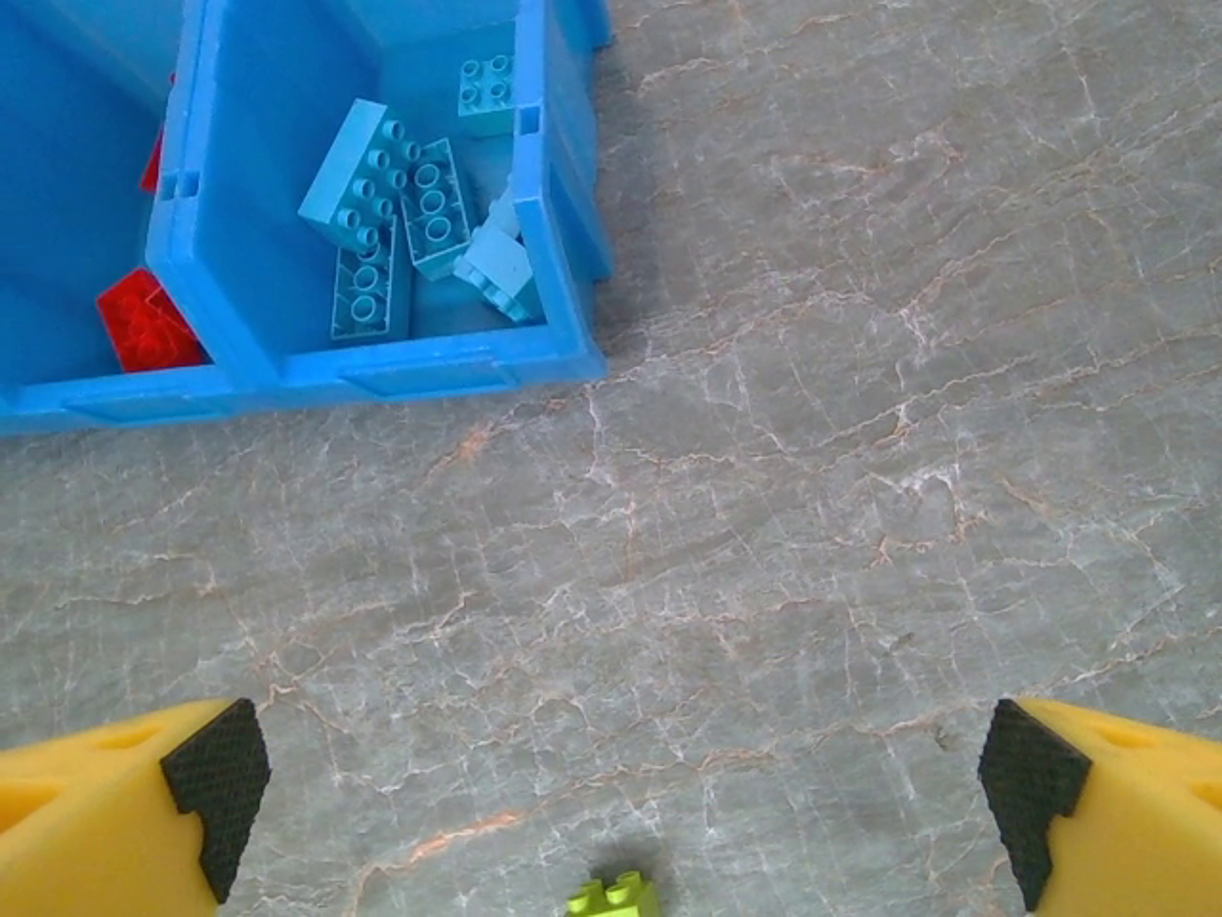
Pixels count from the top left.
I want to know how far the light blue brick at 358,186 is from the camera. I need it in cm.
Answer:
34.2 centimeters
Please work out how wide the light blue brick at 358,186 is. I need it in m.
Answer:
0.036 meters
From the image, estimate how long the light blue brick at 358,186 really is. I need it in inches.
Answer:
2.6 inches
